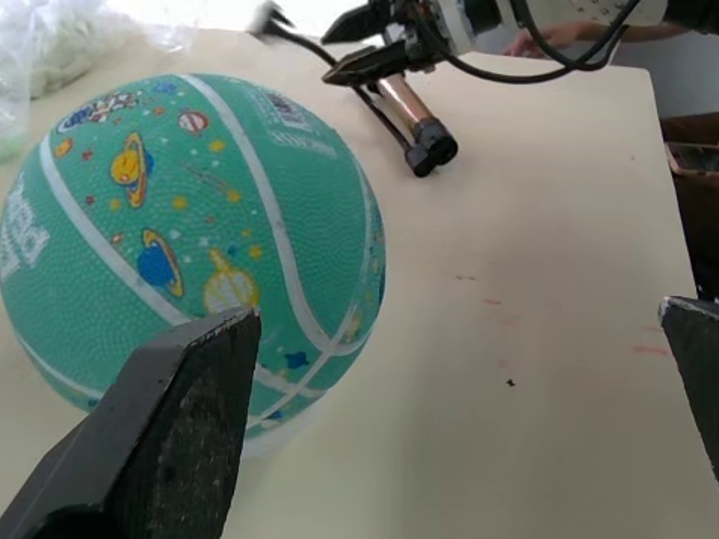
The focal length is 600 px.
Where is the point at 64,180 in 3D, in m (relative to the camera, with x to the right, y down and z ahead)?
(-0.100, -0.030, 0.209)

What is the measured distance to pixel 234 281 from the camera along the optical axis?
0.661 ft

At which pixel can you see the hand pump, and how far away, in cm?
(414,127), 49.8 cm

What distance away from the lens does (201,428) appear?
76 mm

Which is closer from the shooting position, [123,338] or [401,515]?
[123,338]

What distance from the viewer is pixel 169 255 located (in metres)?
0.195

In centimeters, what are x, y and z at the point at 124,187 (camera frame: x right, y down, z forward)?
(-7.8, -2.7, 20.3)

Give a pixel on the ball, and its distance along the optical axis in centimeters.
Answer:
(188, 248), 19.7 centimeters

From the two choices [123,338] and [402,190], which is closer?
[123,338]

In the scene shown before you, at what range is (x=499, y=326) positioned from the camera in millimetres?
366

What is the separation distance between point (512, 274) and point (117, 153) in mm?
274

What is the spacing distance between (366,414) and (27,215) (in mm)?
187

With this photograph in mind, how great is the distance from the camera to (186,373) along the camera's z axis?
74mm

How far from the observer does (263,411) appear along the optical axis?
22.4cm

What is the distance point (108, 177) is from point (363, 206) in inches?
3.79

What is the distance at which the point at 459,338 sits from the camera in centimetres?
35.9

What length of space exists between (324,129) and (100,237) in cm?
10.4

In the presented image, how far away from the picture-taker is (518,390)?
32.6 centimetres

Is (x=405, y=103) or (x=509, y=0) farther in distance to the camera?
(x=405, y=103)
